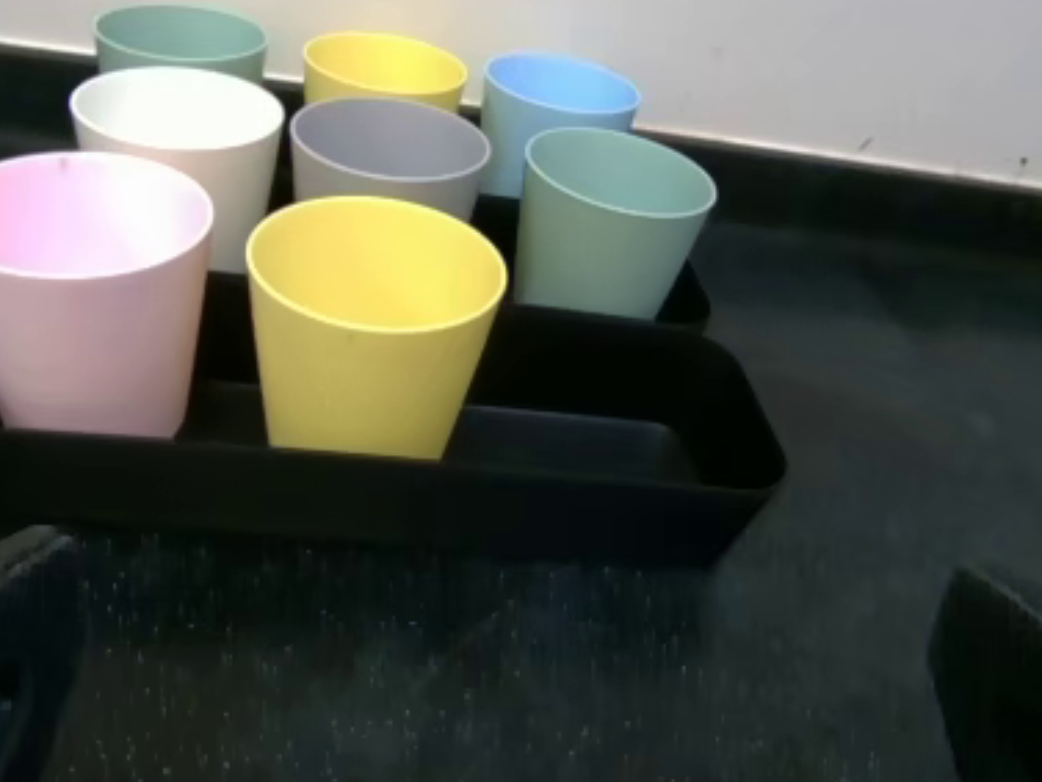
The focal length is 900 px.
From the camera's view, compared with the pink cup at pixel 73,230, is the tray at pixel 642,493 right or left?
right

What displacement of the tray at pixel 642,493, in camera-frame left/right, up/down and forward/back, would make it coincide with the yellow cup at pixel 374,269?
8.6 cm left, then 7.1 cm up, then 1.9 cm forward

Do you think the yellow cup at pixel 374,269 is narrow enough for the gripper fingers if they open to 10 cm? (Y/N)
Y

